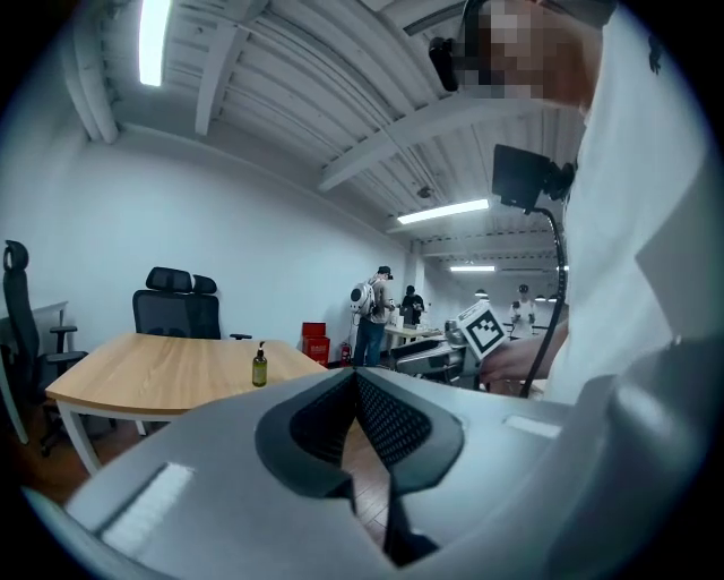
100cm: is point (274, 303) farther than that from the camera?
Yes

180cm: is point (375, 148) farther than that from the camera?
No

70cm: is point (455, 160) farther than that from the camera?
Yes

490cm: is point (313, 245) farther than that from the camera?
No

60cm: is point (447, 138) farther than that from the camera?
Yes

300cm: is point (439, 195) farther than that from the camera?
No

